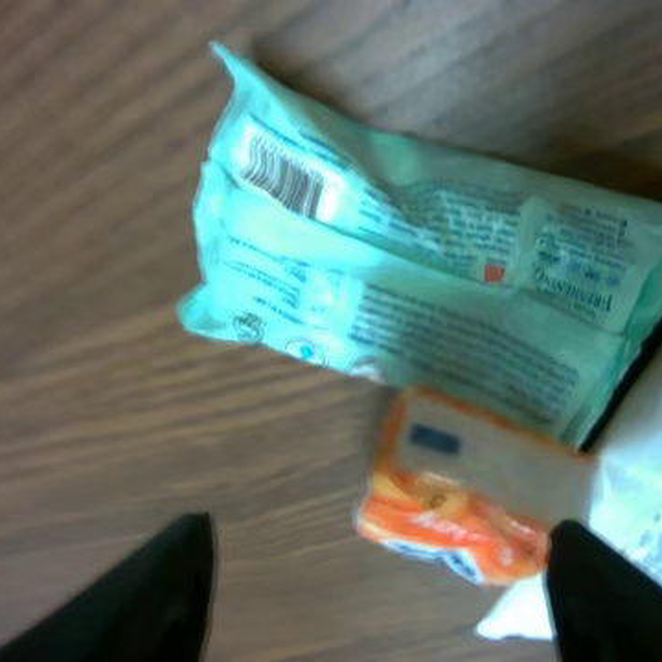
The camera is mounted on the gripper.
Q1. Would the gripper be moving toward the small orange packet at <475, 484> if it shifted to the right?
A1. yes

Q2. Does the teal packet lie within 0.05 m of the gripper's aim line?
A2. yes

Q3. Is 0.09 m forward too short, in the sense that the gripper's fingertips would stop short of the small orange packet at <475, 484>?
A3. no

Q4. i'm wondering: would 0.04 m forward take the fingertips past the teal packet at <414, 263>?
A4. no

